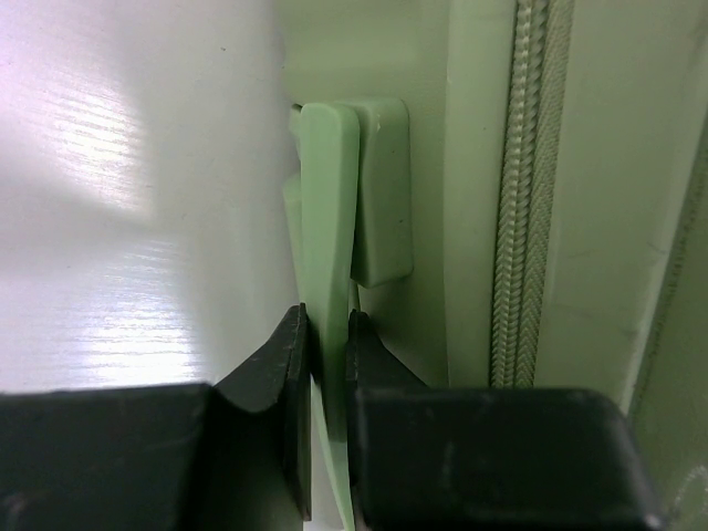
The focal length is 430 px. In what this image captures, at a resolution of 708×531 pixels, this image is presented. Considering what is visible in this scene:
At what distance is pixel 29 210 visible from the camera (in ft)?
0.42

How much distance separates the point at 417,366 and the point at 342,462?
0.117 feet

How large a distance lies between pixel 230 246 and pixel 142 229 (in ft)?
0.11

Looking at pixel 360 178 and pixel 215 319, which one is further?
pixel 215 319

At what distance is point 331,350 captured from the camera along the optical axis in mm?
118

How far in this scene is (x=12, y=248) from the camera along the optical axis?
12.7 centimetres

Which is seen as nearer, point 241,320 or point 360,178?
point 360,178

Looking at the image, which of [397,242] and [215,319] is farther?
[215,319]

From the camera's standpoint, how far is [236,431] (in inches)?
1.74

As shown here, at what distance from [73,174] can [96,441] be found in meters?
0.13

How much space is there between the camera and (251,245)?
0.584 feet

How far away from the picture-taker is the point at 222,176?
6.38 inches

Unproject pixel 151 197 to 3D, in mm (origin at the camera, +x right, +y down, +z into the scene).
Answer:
(-71, -24, 148)

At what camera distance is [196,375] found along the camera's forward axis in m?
0.18

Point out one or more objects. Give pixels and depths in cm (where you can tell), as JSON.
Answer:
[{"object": "zipper track", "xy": [519, 199]}, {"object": "thin green handle strap", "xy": [330, 221], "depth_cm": 10.9}]

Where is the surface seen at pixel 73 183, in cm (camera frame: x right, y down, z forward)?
(-8.8, -2.6, 13.3)

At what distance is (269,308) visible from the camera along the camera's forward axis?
0.19 meters
